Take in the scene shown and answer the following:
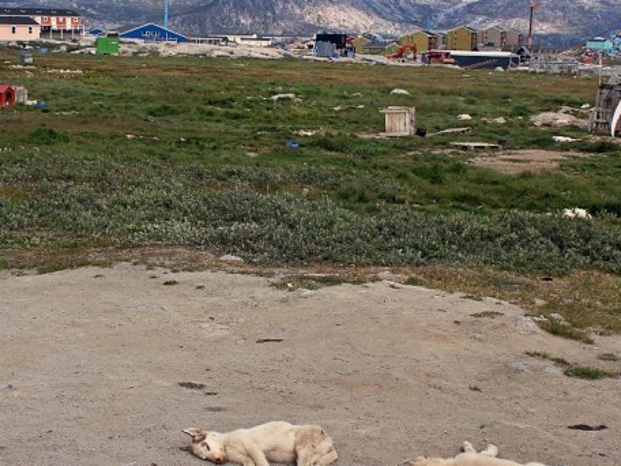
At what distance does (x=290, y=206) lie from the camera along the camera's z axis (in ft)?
64.9

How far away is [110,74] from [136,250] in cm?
5310

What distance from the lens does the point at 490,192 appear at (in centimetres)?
2373

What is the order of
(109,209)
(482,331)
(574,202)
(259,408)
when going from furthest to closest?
(574,202)
(109,209)
(482,331)
(259,408)

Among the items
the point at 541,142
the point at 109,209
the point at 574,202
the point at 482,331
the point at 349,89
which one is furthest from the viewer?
the point at 349,89

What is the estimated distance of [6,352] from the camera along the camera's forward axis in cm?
1100

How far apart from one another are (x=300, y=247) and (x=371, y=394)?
20.8 feet

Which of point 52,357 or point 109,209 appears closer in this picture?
point 52,357

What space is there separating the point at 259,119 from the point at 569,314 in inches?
1121

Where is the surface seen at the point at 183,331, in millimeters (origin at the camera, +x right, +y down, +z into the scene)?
(-1490, 1156, 11974)

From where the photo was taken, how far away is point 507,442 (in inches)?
354

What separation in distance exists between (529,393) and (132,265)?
6833 mm

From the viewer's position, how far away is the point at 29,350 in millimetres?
11081

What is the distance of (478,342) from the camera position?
38.2ft

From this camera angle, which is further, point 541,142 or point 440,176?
point 541,142

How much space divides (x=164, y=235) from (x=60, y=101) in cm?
2782

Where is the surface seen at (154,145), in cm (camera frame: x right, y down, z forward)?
(-456, -258, 3006)

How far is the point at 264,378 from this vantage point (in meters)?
10.5

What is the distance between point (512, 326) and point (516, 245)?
4.99 m

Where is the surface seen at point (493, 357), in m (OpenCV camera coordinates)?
(1.96, 1.35, 11.26)

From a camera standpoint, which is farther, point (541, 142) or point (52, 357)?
point (541, 142)

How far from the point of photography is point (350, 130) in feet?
124

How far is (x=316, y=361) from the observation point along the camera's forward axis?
36.0ft
